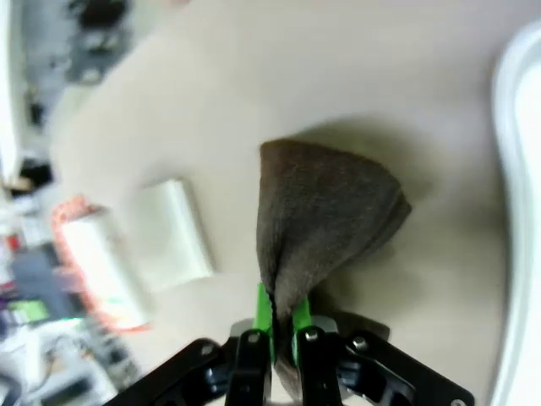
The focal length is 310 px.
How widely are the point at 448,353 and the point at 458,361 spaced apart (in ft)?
0.040

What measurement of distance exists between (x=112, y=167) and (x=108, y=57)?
135.3 cm

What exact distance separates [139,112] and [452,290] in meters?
0.361

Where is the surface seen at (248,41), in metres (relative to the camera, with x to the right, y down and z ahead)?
(-0.017, -0.133, 0.221)

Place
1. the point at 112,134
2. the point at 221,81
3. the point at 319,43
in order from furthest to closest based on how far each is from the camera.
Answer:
the point at 112,134
the point at 221,81
the point at 319,43

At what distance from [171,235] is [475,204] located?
0.917ft

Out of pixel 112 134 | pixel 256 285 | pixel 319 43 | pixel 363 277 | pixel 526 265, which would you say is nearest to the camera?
pixel 526 265

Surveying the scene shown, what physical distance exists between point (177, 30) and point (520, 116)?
29.5cm

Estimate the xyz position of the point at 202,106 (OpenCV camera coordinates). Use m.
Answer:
(-0.063, -0.094, 0.270)

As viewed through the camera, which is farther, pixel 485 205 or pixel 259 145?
pixel 259 145

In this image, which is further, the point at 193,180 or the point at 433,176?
the point at 193,180

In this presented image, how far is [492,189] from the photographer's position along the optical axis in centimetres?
15.4

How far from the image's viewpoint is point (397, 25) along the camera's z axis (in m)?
0.156

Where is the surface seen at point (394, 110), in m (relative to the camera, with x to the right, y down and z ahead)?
(0.078, -0.062, 0.177)

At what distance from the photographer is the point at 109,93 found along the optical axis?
0.365 m

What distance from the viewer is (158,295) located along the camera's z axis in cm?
44.3

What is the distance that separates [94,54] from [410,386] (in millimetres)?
1900

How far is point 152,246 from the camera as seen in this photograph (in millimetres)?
318

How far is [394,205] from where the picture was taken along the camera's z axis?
17.5 centimetres

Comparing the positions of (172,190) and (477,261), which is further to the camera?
(172,190)

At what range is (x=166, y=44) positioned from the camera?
27.3 cm

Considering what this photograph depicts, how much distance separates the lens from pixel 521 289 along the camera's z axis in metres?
0.135

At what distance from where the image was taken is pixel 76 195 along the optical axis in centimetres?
55.6
